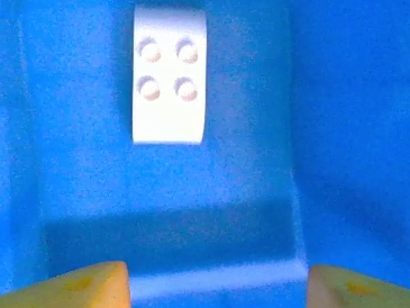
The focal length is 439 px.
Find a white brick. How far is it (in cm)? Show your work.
Position in the image: (169, 74)
Edges: (168, 143), (170, 7)
Size in pixels = √((170 − 168)² + (143 − 7)²) = 136 px
Actual size ≈ 6.1 cm
Depth = focal length × actual size / size in pixels = 439 × 6.1 / 136 = 19.7 cm
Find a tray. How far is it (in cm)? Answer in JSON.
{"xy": [357, 26], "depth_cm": 14.9}
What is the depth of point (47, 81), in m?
0.203
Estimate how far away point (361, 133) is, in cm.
15.3
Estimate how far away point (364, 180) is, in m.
0.152
